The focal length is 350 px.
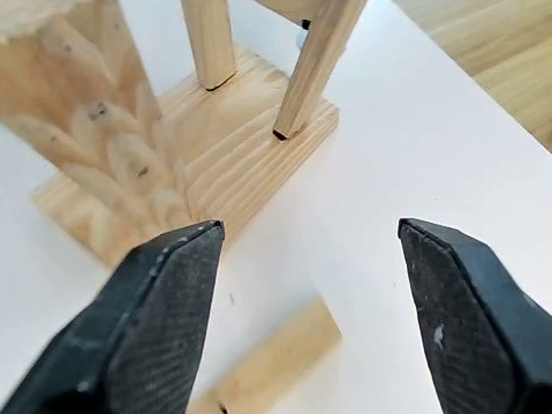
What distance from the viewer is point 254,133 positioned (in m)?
0.326

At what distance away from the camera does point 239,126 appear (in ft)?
1.080

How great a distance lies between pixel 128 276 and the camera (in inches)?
2.66

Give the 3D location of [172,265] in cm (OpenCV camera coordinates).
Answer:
(-2.1, 1.2, 7.2)

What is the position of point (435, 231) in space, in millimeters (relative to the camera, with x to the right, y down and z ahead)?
(38, 6, 81)

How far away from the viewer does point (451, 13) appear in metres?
0.503

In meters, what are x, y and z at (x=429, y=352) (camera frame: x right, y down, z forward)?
(0.036, 0.034, 0.078)

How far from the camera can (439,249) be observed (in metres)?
0.070

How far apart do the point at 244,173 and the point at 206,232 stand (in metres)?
0.215

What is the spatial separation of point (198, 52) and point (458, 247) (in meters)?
0.303

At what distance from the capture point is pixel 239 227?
0.287 m

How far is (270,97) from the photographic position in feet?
1.136

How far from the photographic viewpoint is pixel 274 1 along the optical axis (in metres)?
0.242

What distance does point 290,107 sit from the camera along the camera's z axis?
281mm

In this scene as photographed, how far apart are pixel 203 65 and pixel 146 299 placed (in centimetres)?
30.0
